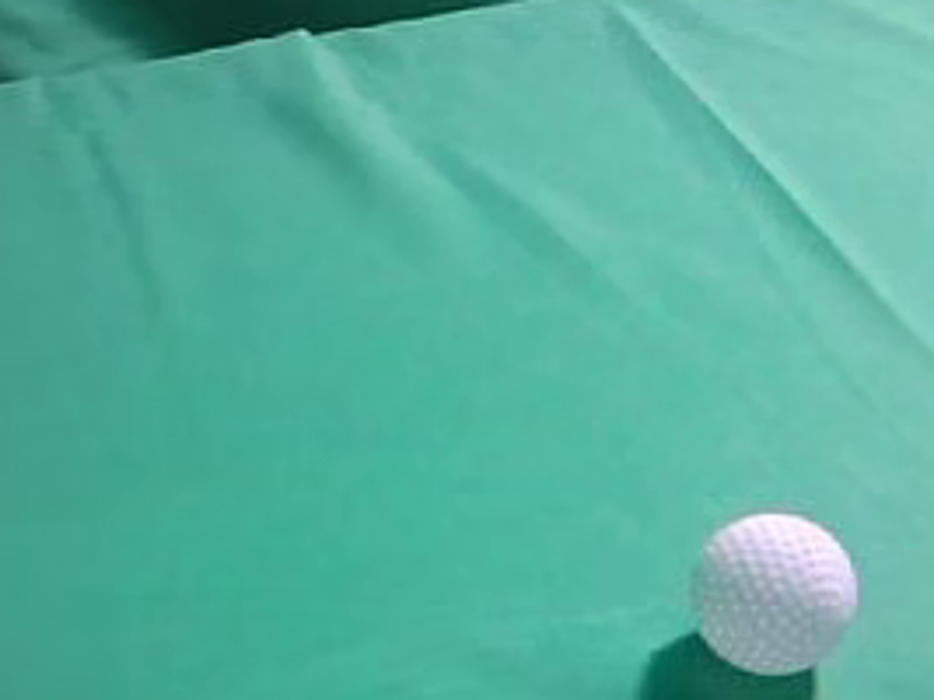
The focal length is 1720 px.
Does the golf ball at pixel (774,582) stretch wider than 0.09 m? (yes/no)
No.

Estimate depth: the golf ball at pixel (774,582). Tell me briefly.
The depth of the golf ball at pixel (774,582) is 0.410 m.

